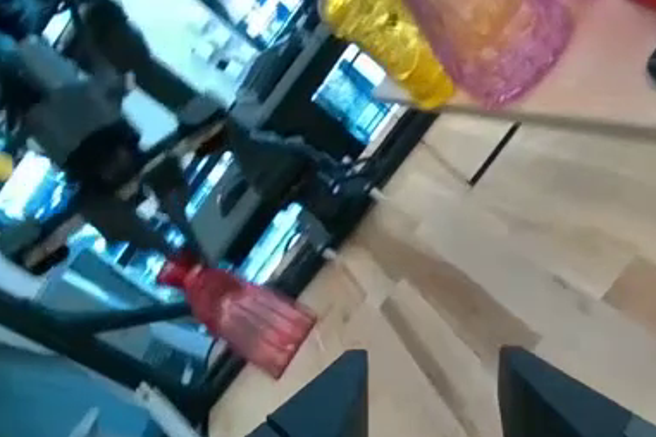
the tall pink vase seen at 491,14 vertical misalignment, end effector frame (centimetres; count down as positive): -8
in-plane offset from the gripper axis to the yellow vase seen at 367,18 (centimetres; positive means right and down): (-2, -9)
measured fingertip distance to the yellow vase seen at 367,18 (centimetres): 31
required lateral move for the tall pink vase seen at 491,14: right
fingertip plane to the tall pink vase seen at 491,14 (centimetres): 21
